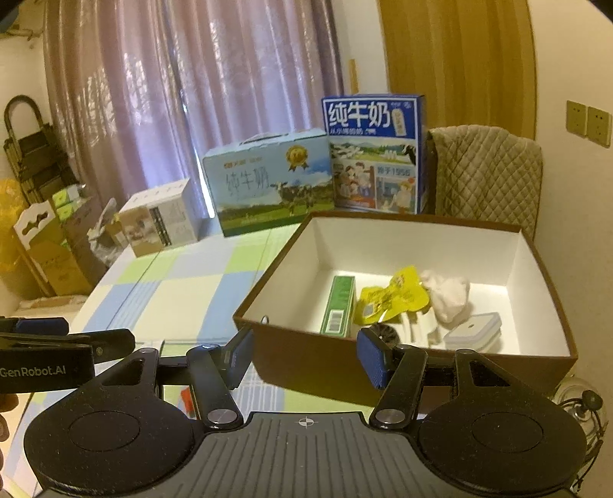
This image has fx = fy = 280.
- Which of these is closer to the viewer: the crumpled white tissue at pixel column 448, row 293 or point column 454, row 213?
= crumpled white tissue at pixel column 448, row 293
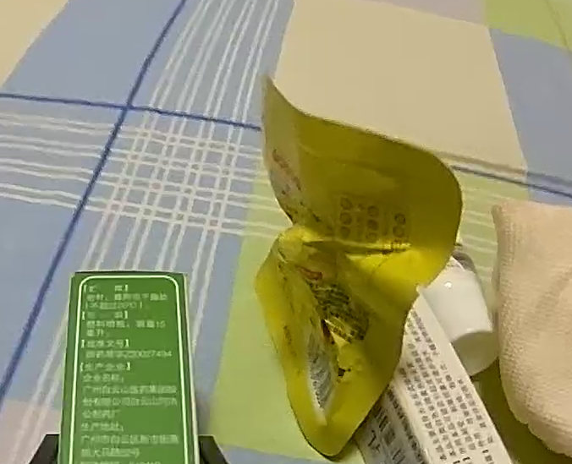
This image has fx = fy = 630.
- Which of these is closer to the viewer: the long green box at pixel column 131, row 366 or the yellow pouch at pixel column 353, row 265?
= long green box
